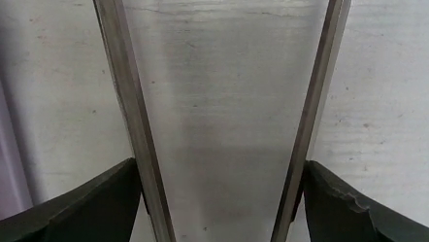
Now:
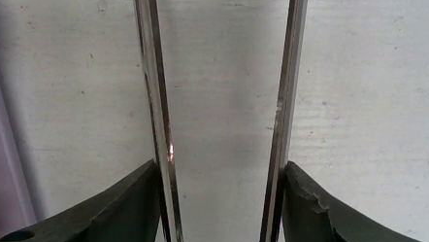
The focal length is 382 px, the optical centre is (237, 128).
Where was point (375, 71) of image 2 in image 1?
[427, 88]
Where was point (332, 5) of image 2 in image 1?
[375, 11]
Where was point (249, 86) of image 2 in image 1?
[278, 105]
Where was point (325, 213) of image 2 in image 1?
on the gripper
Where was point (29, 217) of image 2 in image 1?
out of view
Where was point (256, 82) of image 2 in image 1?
[286, 100]
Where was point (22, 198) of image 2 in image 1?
hidden
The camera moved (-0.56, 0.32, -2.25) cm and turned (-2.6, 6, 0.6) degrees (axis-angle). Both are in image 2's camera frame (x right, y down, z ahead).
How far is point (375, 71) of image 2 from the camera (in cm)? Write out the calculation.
Same point in image 1: (427, 88)
Lens distortion: small
With the camera's turn undone = (427, 88) rotated by (2.6, -6, -0.6) degrees = (380, 71)
Parallax in x = 380 - 375 = 5 px, too small to triangulate
Estimated depth: about 18.4 cm
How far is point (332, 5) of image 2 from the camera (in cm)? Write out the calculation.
Same point in image 1: (375, 11)
Lens distortion: small
With the camera's turn undone = (375, 11) rotated by (2.6, -6, -0.6) degrees = (332, -5)
Parallax in y = -5 - 5 = -10 px
Pixels from centre = -5 - 128 = -133 px
Depth = (focal length * move down - pixels from centre * move ahead) / parallax = (382 * 0.32 - (-133) * (-2.25)) / (-10) = (122.24 - 299.25) / (-10) = -177.01 / (-10) = 17.7 cm
